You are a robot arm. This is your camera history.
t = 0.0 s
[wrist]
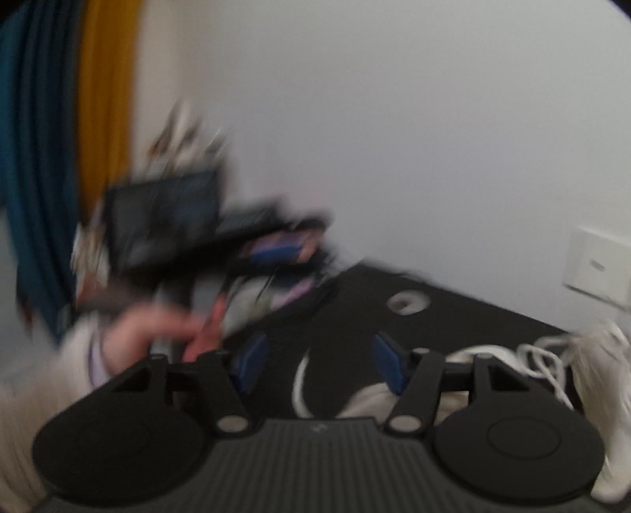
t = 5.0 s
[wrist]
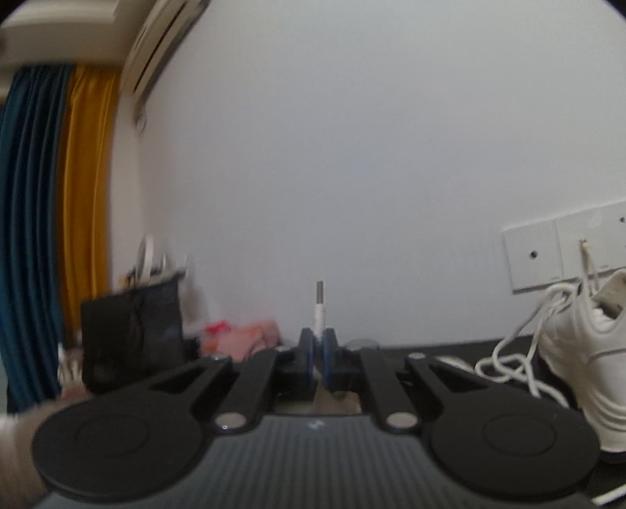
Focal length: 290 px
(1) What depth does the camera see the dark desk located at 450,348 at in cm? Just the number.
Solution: 45
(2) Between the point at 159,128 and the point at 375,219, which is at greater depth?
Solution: point at 159,128
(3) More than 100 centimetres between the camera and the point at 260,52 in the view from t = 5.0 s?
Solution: no
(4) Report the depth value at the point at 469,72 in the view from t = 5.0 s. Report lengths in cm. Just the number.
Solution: 37
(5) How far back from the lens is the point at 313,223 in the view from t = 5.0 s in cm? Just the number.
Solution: 64
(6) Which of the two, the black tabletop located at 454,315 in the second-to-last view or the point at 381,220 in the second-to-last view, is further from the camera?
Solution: point at 381,220 in the second-to-last view
